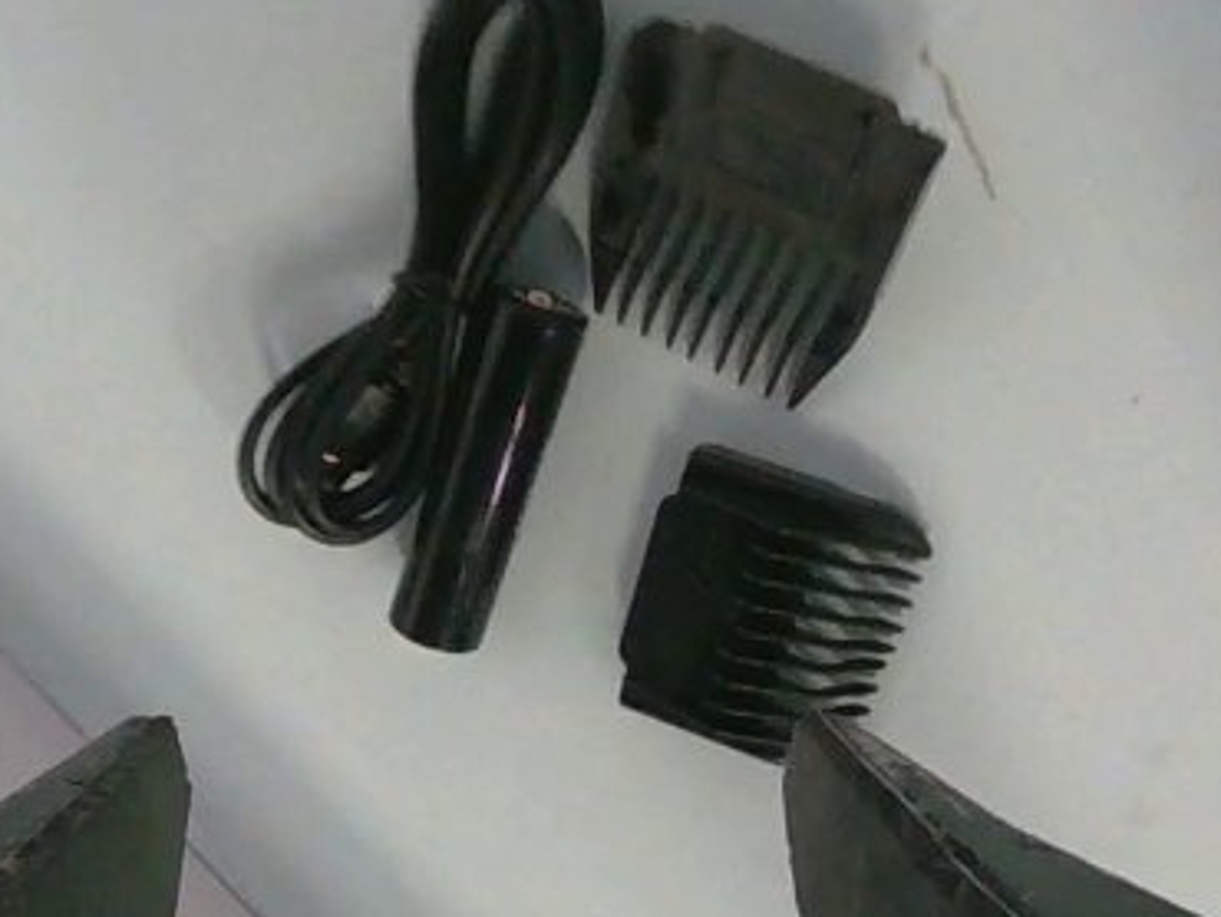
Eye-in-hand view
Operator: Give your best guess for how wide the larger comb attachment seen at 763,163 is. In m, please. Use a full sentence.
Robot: The physical width of the larger comb attachment seen at 763,163 comes out to 0.05 m.
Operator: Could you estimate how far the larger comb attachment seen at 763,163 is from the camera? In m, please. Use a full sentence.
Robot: Measured from the camera, the larger comb attachment seen at 763,163 is 0.22 m away.
